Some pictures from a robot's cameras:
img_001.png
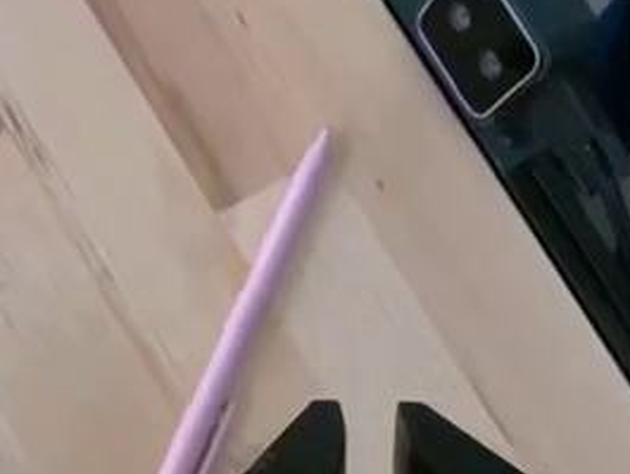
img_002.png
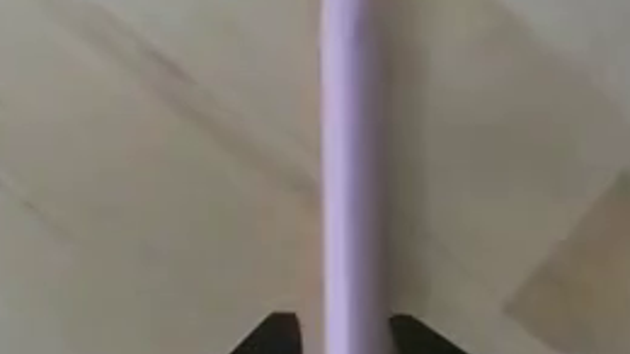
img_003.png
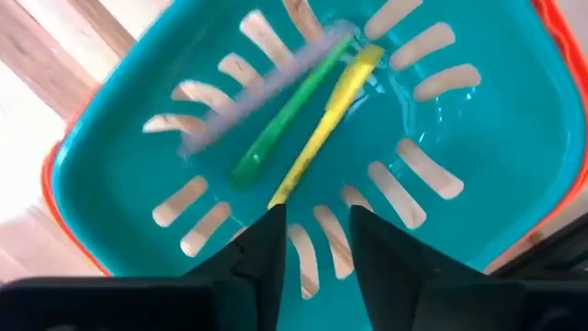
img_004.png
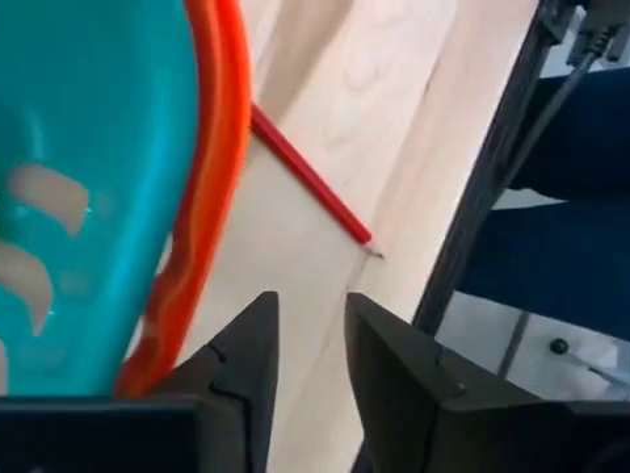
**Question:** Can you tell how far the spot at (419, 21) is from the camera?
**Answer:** About 202 mm.

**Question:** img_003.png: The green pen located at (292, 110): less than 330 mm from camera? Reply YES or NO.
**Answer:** YES.

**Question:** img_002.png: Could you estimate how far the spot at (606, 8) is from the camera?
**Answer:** About 127 mm.

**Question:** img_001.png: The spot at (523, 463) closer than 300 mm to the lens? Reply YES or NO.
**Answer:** YES.

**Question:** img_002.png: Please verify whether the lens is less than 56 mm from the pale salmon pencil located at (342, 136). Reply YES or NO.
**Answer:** NO.

